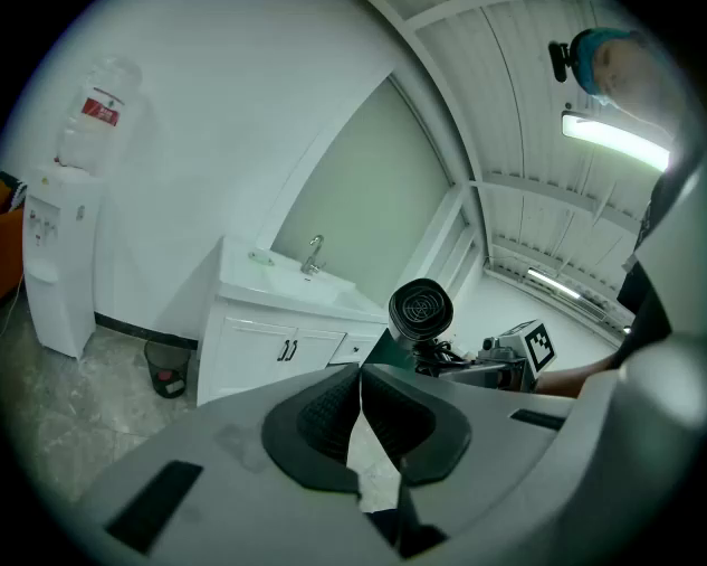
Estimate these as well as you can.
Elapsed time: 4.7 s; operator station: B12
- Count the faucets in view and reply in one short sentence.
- There is one faucet.
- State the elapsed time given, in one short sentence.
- The elapsed time is 4.7 s.
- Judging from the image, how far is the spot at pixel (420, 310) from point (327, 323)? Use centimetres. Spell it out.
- Sixty-three centimetres.
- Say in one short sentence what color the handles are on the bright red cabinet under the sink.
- The cabinet under the sink is white, not red, and its handles are black.
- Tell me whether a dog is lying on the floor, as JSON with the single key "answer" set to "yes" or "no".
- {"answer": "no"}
